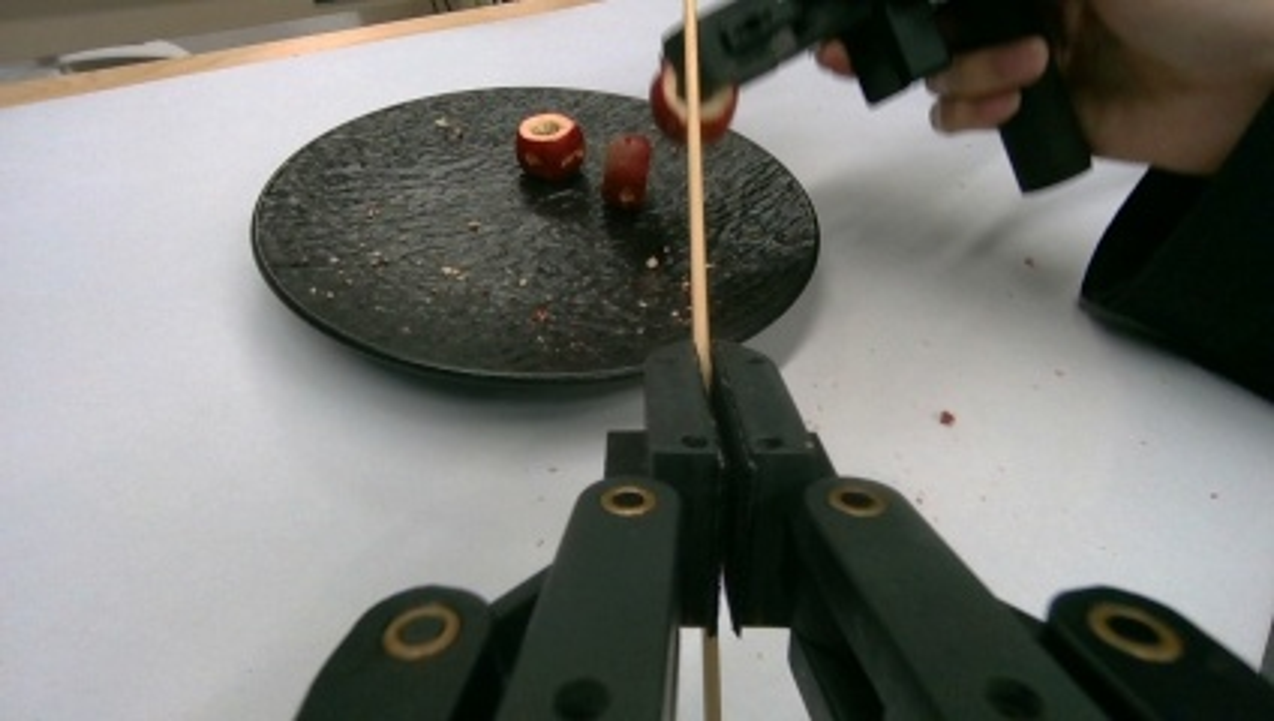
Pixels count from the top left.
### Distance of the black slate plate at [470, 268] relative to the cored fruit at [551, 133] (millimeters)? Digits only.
83

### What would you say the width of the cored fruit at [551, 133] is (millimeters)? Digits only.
28

